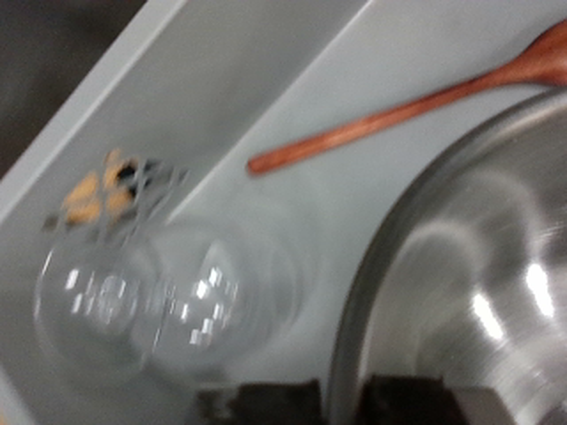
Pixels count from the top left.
- What's the distance from my viewpoint to the utensil seen at column 408, row 110?
- 30.9 cm
